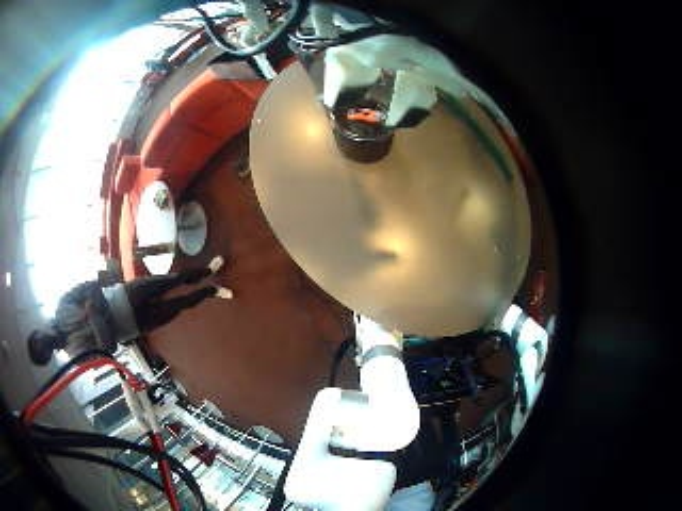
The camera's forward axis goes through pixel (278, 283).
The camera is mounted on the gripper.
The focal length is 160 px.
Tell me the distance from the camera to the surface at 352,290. 0.333 m
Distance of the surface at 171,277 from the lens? 1.075 m
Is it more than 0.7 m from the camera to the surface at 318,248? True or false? false
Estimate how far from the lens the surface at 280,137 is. 0.304 m
